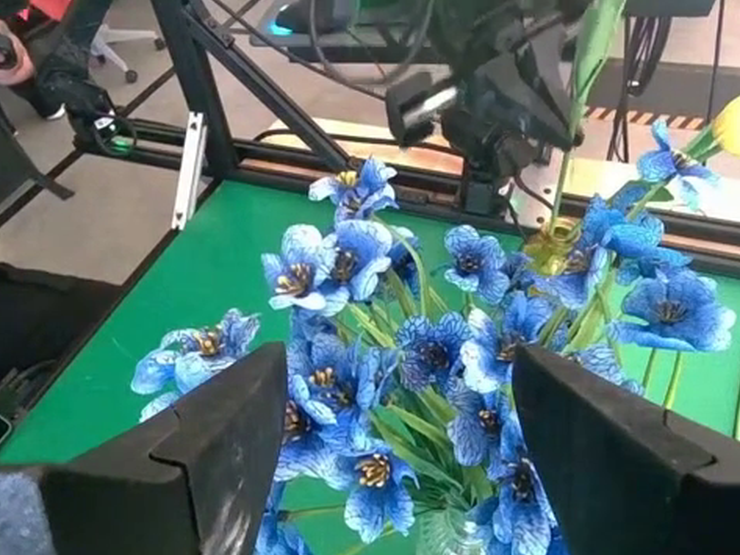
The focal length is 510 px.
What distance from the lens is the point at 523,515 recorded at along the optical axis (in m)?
0.15

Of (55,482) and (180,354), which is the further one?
(180,354)

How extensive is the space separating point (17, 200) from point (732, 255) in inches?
96.02

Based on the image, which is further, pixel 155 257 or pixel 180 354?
pixel 155 257

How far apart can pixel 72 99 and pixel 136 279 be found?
30.2 cm

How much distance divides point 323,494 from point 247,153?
0.50 meters

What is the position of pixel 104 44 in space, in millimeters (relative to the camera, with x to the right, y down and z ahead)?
(-1527, -1337, 2848)

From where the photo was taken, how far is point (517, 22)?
0.36 meters

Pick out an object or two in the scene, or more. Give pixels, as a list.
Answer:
- blue flowers (396, 357)

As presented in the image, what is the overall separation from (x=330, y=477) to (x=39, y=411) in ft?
1.57

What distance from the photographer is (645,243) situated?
0.640 ft

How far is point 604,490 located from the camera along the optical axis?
74mm

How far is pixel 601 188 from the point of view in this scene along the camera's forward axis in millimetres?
676

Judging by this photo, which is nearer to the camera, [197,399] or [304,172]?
[197,399]

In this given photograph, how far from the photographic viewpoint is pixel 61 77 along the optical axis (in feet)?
2.22

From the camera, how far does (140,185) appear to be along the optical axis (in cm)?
215.6

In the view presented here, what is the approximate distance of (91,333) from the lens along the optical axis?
55.2cm

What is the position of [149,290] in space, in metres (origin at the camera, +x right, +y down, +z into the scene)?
(-0.264, 0.015, 0.597)
